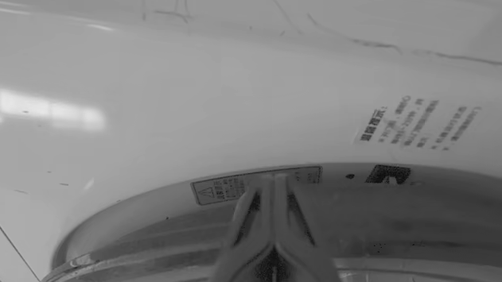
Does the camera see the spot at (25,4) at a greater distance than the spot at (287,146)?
No
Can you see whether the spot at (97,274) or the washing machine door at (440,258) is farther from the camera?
The spot at (97,274)
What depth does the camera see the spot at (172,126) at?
Around 19 cm
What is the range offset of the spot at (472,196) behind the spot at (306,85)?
Around 4 cm
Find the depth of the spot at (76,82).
Around 17 cm
